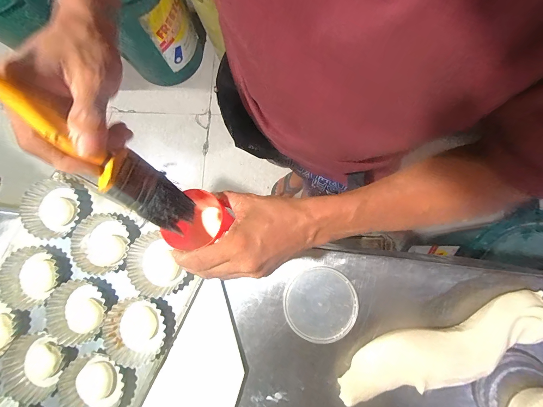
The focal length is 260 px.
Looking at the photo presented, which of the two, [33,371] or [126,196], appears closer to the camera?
[126,196]

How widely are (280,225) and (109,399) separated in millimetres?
405

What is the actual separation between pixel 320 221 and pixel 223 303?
248 mm

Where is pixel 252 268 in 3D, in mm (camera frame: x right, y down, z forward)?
(-18, 64, 257)

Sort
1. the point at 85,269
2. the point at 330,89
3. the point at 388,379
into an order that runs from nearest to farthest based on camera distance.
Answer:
the point at 330,89, the point at 388,379, the point at 85,269

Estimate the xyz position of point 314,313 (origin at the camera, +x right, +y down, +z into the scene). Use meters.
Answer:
(0.069, 0.178, 0.422)

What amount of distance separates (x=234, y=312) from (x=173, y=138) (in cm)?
105.3

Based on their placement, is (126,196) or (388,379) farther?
(388,379)

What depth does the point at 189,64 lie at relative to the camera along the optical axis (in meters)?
1.284

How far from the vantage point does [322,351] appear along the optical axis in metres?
0.420

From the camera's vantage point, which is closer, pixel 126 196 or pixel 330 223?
pixel 126 196

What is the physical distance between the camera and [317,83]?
0.254 meters

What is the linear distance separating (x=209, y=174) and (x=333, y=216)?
1083mm

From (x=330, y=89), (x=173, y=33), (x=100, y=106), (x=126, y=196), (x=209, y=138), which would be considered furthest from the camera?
(x=209, y=138)

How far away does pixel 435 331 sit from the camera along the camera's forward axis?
0.395 meters

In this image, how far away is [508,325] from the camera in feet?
1.219

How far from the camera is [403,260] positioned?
1.399 feet

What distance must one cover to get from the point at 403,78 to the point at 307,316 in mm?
356

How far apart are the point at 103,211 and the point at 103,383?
0.281m

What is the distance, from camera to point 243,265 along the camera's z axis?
256 mm

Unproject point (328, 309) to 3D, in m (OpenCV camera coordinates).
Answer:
(0.092, 0.170, 0.420)

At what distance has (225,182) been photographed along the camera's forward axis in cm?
127.8

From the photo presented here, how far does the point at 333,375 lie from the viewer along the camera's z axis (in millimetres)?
410
